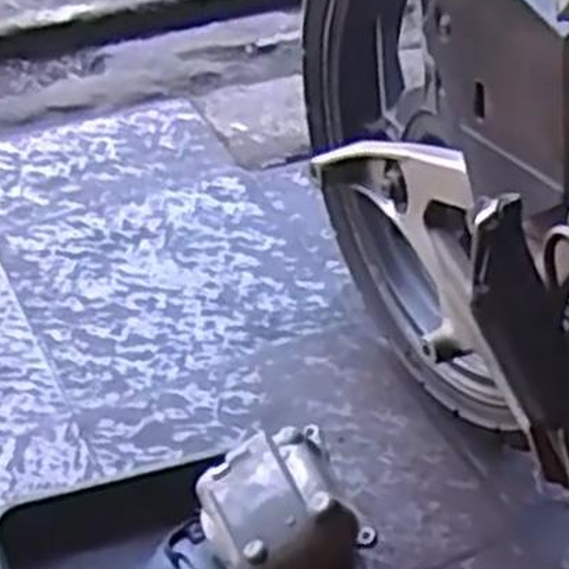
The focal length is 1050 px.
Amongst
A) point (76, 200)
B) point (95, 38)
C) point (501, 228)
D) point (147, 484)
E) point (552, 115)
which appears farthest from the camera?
point (95, 38)

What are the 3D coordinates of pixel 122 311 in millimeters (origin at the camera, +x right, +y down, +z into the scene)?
(-164, 29, 1078)

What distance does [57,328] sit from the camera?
41.89 inches

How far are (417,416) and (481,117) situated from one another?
418 mm

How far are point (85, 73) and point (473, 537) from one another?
36.74 inches

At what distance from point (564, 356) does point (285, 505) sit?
441mm

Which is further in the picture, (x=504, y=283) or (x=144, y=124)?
(x=144, y=124)

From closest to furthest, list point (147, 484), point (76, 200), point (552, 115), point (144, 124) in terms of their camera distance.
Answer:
point (552, 115), point (147, 484), point (76, 200), point (144, 124)

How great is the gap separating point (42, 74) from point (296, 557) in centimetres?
95.9

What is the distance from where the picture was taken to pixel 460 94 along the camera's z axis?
2.055 ft

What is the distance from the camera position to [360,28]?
0.913m

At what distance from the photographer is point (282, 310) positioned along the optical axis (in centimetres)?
107.8

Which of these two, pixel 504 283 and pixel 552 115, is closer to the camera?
pixel 504 283

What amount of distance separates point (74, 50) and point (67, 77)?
0.188 feet

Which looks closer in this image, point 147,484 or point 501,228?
point 501,228

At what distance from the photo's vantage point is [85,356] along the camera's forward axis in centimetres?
103.2

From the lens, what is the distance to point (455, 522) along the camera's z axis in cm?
87.5

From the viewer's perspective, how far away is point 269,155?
128.1 centimetres

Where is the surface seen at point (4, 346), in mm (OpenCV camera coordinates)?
(-272, 62, 1043)

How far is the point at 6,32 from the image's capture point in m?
1.573

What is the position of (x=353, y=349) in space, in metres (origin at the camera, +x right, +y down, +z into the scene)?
(0.068, 0.064, 1.032)

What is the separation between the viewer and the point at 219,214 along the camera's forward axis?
47.19 inches

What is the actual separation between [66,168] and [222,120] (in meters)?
0.201
